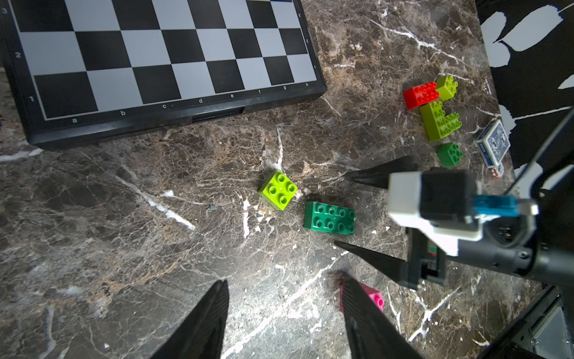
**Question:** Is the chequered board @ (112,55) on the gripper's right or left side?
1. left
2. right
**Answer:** 1.

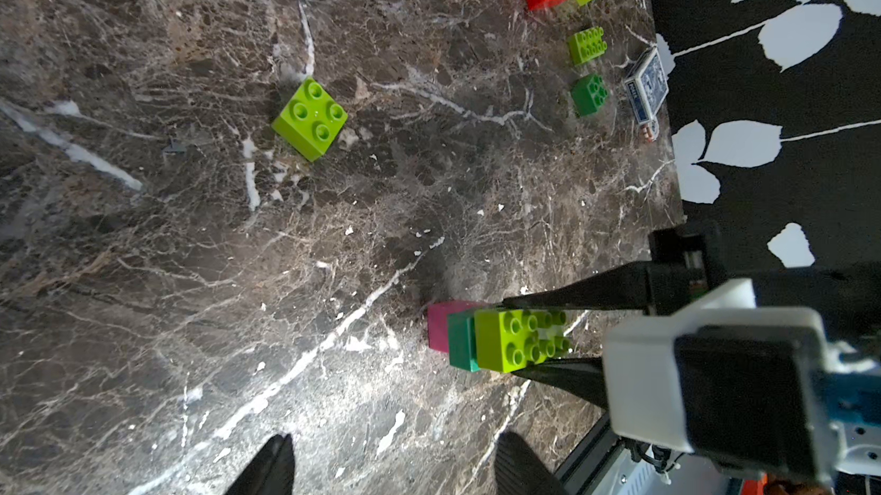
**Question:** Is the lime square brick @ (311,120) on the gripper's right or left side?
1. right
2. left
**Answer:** 2.

